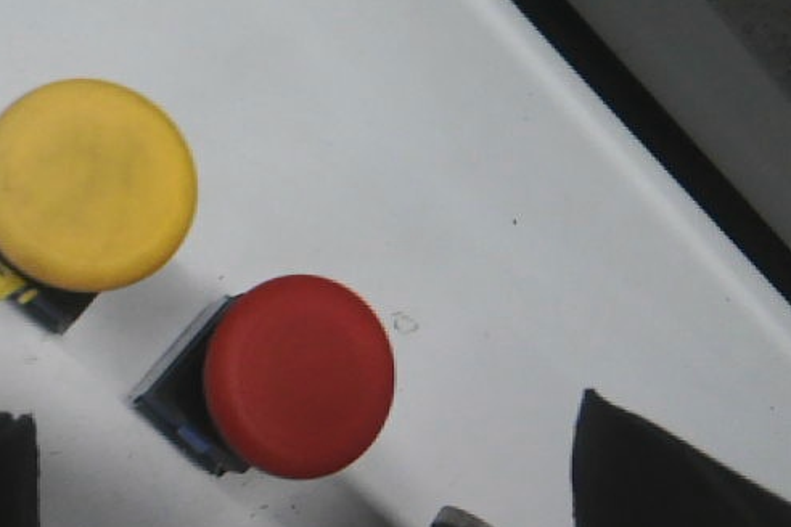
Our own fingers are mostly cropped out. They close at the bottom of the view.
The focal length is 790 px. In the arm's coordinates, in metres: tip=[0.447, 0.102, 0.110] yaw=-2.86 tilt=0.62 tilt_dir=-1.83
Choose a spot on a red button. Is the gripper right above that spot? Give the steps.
Red button: pixel (298, 371)
Where the gripper would land: (163, 463)
Gap right in the picture ≈ 0.009 m
Gap up in the picture ≈ 0.021 m
Picture right, in the arm's axes = (cos(yaw), sin(yaw)) = (cos(-2.86), sin(-2.86)) = (-0.961, -0.278)
Picture up, in the arm's axes = (-sin(yaw), cos(yaw)) = (0.278, -0.961)
Move = gap right * picture right + gap up * picture up = 0.009 * (-0.961, -0.278) + 0.021 * (0.278, -0.961) = (-0.003, -0.023) m
Target = tip + move = (0.447, 0.102) + (-0.003, -0.023) = (0.444, 0.079) m
Length of the move = sqrt((-0.003)^2 + (-0.023)^2) = 0.023 m
Lined up (within 0.02 m)? 0.023 >= 0.02, so no
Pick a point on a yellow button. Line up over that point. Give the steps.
Yellow button: pixel (87, 172)
Where the gripper would land: (163, 463)
Gap right in the picture ≈ -0.032 m
Gap up in the picture ≈ 0.054 m
Picture right, in the arm's axes = (cos(yaw), sin(yaw)) = (cos(-2.86), sin(-2.86)) = (-0.961, -0.278)
Picture up, in the arm's axes = (-sin(yaw), cos(yaw)) = (0.278, -0.961)
Move = gap right * picture right + gap up * picture up = -0.032 * (-0.961, -0.278) + 0.054 * (0.278, -0.961) = (0.046, -0.043) m
Target = tip + move = (0.447, 0.102) + (0.046, -0.043) = (0.493, 0.059) m
Length of the move = sqrt(0.046^2 + (-0.043)^2) = 0.063 m
Lined up before moving (within 0.02 m)? 0.063 >= 0.02, so no
